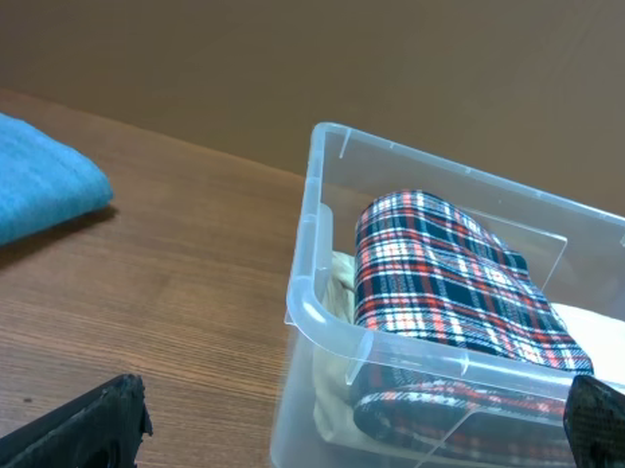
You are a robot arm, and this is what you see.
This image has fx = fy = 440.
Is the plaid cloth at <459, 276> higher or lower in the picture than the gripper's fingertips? higher
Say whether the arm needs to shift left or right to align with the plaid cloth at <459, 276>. right
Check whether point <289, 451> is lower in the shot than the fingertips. yes
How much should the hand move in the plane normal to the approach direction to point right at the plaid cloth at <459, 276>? right 7.2 centimeters, down 8.6 centimeters
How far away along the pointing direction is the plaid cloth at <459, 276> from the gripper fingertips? 19.9 centimeters
